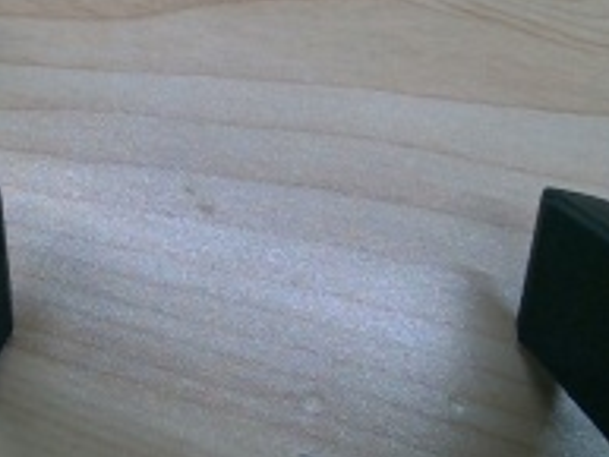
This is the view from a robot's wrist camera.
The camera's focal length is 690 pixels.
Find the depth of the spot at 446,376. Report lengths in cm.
About 10.2cm.
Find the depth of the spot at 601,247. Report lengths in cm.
About 8.1cm.
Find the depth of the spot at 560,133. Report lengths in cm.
About 12.3cm.
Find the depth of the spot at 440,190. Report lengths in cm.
About 11.5cm.
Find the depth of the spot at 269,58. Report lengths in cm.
About 12.3cm.
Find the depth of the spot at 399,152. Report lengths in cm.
About 11.8cm.
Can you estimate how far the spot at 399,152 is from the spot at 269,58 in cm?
About 2.9cm.
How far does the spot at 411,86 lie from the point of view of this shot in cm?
About 12.4cm.
